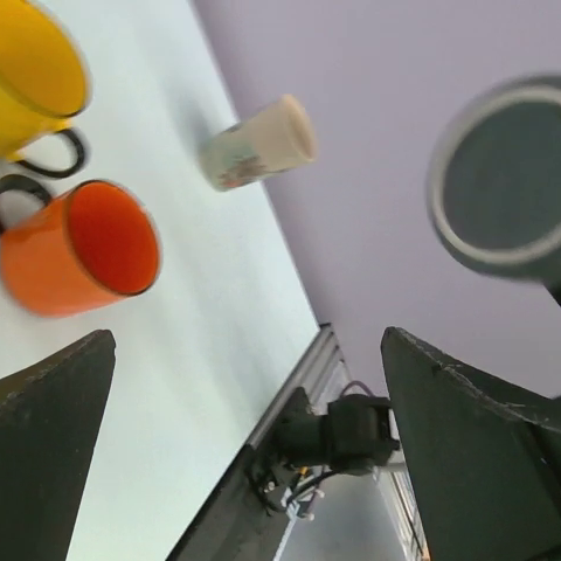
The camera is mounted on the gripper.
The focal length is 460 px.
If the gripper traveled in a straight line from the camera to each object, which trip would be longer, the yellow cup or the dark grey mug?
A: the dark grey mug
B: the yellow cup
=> B
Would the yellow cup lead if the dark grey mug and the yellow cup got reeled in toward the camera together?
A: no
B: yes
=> A
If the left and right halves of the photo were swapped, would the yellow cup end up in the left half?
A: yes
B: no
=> B
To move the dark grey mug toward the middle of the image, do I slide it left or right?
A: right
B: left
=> B
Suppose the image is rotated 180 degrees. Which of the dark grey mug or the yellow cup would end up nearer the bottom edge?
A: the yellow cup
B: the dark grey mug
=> A
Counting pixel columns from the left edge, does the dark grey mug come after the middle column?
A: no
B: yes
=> B
